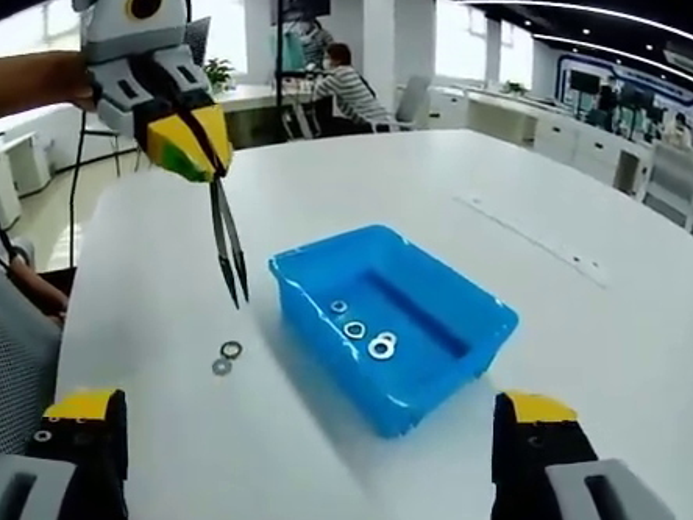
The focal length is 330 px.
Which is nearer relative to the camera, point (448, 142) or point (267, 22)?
point (448, 142)

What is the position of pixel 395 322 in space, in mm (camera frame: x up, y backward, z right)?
(-54, -280, 43)

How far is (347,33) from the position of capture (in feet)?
12.57

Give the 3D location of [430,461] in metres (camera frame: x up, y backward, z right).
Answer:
(-0.126, -0.176, 0.055)

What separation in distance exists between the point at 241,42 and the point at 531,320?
4.39 meters

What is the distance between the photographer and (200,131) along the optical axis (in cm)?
16.9

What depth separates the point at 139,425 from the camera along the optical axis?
17.5cm

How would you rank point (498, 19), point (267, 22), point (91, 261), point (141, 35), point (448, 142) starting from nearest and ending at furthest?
point (141, 35) < point (91, 261) < point (448, 142) < point (267, 22) < point (498, 19)

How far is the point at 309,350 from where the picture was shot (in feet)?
0.83

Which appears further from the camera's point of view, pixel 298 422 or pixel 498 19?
pixel 498 19

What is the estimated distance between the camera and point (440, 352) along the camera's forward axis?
0.25 meters

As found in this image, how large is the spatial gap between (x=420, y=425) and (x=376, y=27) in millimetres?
4625

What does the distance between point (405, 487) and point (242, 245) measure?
1.024 ft

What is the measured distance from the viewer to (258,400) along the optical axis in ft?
0.69

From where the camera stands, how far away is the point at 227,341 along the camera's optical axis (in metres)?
0.25

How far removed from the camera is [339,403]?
0.21 meters

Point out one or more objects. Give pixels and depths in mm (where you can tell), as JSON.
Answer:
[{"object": "tweezers", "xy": [230, 244]}, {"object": "container", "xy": [414, 406], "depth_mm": 159}]

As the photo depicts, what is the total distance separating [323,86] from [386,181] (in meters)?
1.91
